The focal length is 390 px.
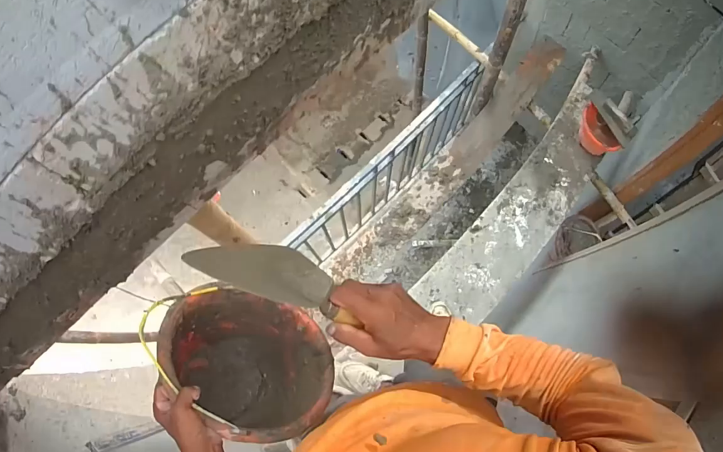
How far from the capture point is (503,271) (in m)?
1.497

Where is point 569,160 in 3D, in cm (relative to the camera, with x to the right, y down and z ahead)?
(100.5, -26.3, 163.0)

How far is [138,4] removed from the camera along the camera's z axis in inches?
8.17

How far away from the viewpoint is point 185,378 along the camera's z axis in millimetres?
690

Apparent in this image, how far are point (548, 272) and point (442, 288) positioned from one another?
0.741m

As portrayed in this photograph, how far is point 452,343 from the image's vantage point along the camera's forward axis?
16.92 inches

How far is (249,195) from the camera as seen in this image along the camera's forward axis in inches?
265.55

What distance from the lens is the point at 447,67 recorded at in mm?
3103

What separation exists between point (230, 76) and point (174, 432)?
0.468 metres

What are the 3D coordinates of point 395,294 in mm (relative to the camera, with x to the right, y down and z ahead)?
(40, 79, 439)

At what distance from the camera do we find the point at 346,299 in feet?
1.363

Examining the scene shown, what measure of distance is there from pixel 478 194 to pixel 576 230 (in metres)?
1.092

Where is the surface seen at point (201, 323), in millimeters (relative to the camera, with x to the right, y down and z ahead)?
(-282, 186, 648)

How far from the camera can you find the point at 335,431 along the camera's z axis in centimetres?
39.2

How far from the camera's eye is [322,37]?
1.371ft

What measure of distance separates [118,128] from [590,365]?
1.798 ft
